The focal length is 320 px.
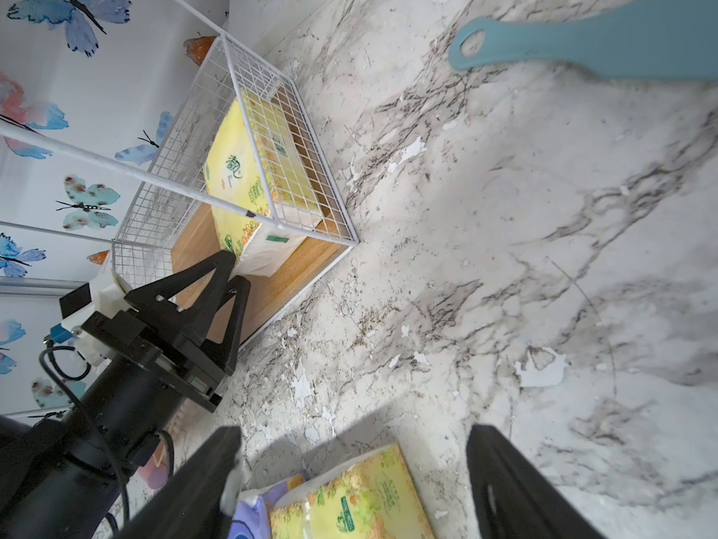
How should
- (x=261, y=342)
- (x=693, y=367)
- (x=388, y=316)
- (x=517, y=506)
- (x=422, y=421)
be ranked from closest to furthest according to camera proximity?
1. (x=517, y=506)
2. (x=693, y=367)
3. (x=422, y=421)
4. (x=388, y=316)
5. (x=261, y=342)

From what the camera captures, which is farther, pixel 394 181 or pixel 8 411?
pixel 8 411

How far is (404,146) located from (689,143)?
0.490 ft

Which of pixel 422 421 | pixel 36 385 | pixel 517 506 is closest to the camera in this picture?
pixel 517 506

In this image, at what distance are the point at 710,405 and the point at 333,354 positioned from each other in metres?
0.21

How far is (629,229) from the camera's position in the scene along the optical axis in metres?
0.16

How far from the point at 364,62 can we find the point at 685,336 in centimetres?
26.8

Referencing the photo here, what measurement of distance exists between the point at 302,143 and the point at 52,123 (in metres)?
0.51

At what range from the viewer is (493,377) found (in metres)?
0.19

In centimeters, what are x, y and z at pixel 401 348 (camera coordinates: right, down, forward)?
(2.9, 5.1, 22.8)

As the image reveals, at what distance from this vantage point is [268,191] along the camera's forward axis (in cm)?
20.6

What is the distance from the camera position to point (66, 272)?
2.441ft

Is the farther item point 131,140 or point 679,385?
point 131,140

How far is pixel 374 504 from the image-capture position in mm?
183

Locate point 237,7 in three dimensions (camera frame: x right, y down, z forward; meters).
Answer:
(-0.153, -0.308, 0.396)

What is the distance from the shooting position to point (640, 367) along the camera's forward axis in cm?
15.3

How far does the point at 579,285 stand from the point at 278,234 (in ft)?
0.64

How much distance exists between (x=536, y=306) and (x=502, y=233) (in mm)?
43

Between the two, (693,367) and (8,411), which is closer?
(693,367)

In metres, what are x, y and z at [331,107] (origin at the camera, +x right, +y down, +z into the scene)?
(-0.026, -0.139, 0.295)

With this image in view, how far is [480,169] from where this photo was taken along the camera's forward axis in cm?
20.6

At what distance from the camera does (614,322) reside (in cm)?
16.0

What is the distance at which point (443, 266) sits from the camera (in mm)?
215
